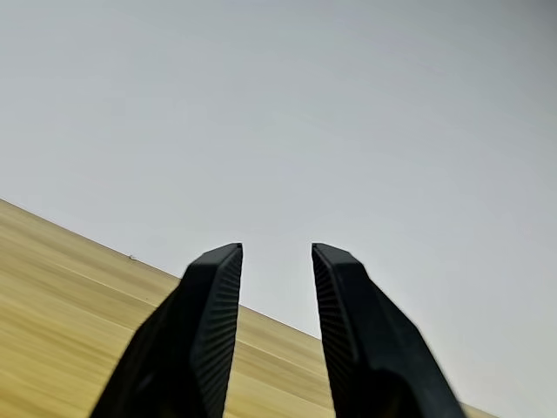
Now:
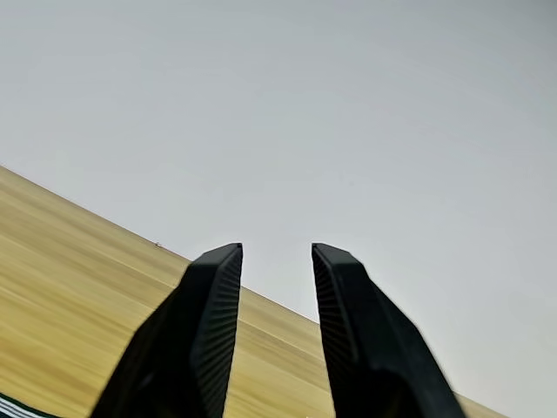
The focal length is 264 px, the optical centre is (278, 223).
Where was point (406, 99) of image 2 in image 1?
[374, 108]
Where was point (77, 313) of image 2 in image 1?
[38, 334]
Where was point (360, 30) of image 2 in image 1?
[328, 42]
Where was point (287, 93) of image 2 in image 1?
[259, 103]
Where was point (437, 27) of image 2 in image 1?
[400, 39]
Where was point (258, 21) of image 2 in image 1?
[227, 32]
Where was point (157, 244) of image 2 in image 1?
[130, 257]
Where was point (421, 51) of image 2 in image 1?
[386, 63]
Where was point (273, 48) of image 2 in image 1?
[243, 59]
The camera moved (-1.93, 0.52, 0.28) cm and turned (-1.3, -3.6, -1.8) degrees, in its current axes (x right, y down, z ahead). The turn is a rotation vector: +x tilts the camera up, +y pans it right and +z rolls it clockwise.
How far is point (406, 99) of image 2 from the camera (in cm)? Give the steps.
Same point in image 1: (374, 108)
Lens distortion: small
Without the rotation = (374, 108) rotated by (1.3, 3.6, 1.8) degrees = (398, 101)
Shift in x = 398 - 406 = -8 px, too small to triangulate
Depth by eye ~ 67.7 cm
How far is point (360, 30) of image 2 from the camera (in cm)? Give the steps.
Same point in image 1: (328, 42)
Lens distortion: small
Without the rotation = (328, 42) rotated by (1.3, 3.6, 1.8) degrees = (352, 32)
Shift in x = 352 - 360 = -8 px, too small to triangulate
Depth by eye ~ 66.5 cm
